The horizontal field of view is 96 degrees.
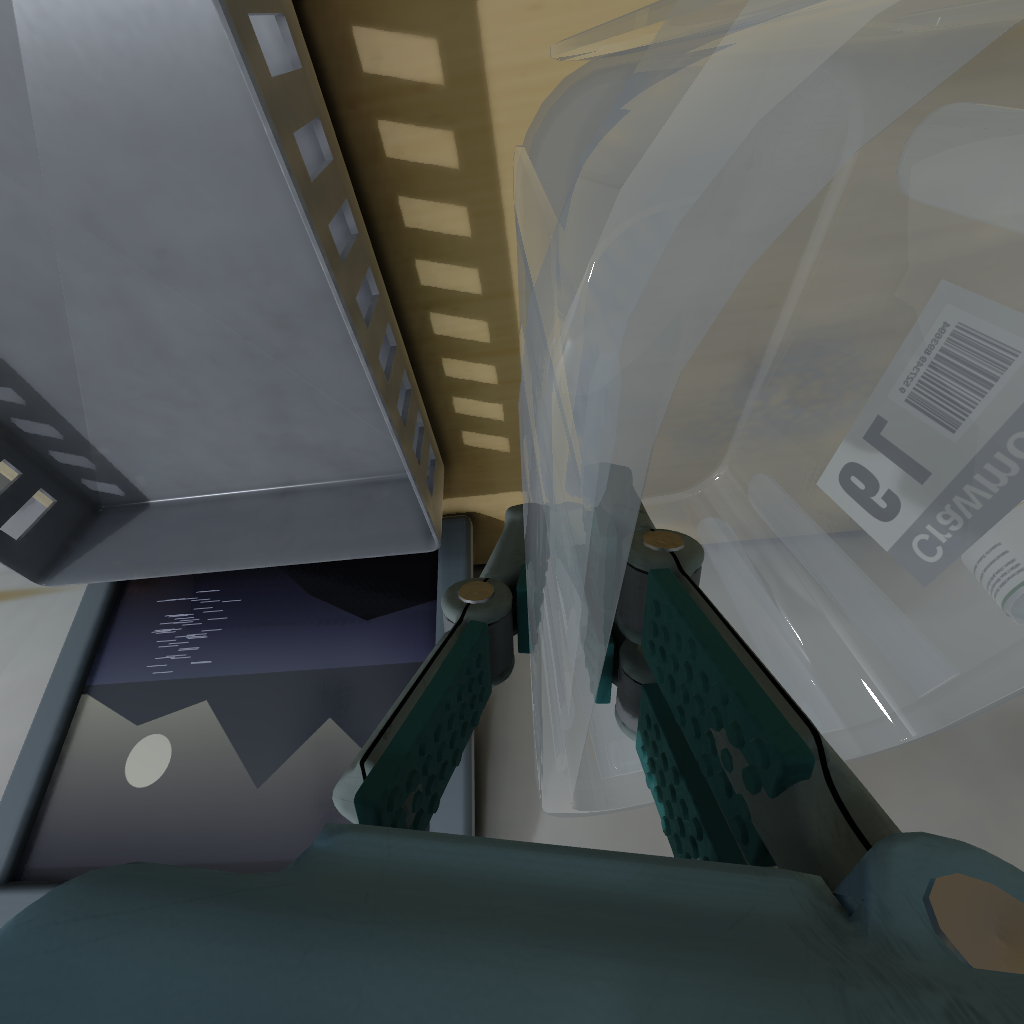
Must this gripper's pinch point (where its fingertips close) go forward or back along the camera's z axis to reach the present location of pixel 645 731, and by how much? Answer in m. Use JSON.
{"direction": "back", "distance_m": 0.040}

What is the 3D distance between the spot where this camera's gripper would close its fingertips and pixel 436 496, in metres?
0.145

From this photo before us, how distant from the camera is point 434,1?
150mm

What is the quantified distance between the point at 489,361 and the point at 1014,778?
1.169 ft

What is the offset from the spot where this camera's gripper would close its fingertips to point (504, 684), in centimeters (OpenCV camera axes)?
(-2.0, 10.5, 18.6)

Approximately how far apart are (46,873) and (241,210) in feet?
1.219

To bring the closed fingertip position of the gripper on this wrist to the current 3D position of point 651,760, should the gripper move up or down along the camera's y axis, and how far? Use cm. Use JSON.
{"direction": "down", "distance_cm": 3.3}

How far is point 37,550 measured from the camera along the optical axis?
28.1 centimetres

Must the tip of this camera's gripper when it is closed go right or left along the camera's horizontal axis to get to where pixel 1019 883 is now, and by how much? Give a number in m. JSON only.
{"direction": "right", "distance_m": 0.023}

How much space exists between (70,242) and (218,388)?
3.06 inches

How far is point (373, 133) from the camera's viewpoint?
174mm

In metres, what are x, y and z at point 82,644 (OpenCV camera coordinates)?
(-0.296, 0.091, 0.317)

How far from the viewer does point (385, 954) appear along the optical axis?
29mm

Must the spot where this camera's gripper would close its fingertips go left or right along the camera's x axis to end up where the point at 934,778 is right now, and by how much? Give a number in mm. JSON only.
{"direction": "right", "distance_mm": 214}

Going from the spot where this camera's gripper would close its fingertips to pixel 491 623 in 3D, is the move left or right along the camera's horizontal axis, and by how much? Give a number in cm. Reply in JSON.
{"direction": "left", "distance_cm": 1.9}

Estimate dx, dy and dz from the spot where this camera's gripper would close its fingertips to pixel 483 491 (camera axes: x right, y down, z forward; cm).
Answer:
(-3.5, -2.7, 18.8)

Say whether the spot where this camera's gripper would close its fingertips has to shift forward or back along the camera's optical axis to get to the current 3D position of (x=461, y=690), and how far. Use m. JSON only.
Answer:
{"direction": "back", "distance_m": 0.052}

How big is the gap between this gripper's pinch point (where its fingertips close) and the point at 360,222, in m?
0.163

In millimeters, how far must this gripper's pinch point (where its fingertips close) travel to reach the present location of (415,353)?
161

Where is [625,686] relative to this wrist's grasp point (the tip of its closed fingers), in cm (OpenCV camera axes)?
(0.9, 2.4, -3.3)
